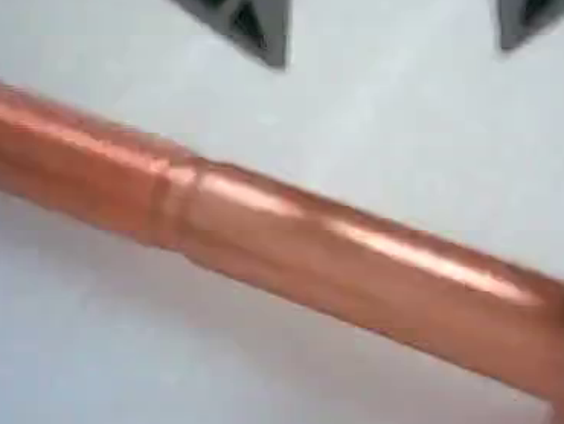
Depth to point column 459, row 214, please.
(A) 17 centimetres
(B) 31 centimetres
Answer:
A
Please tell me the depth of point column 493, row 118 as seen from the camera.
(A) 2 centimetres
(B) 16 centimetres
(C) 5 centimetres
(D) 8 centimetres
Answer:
B
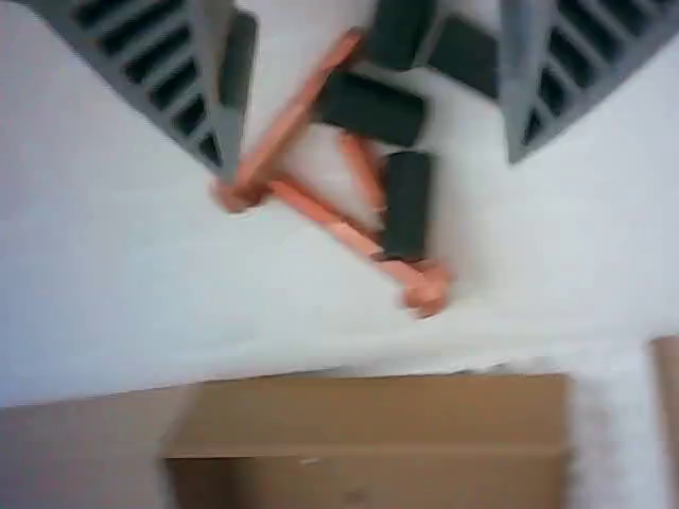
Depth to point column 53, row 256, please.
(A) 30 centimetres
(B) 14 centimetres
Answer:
A
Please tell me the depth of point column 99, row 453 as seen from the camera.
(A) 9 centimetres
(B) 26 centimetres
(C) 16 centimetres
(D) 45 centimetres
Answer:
B
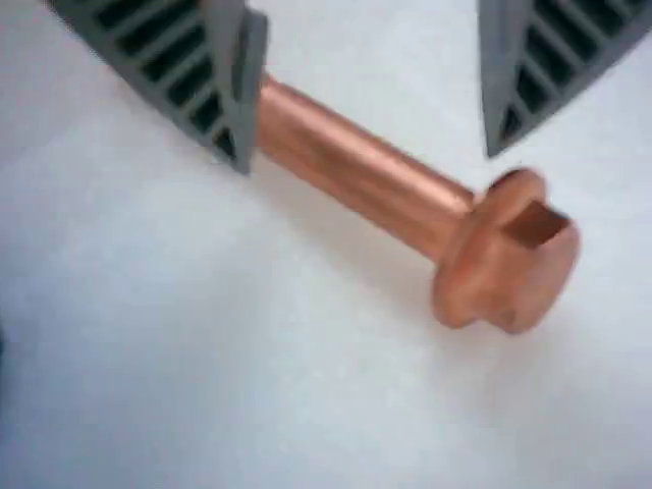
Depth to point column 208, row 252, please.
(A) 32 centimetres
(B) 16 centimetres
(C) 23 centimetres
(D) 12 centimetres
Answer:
B
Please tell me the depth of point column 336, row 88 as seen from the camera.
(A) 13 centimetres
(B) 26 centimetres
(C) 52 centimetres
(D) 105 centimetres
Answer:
A
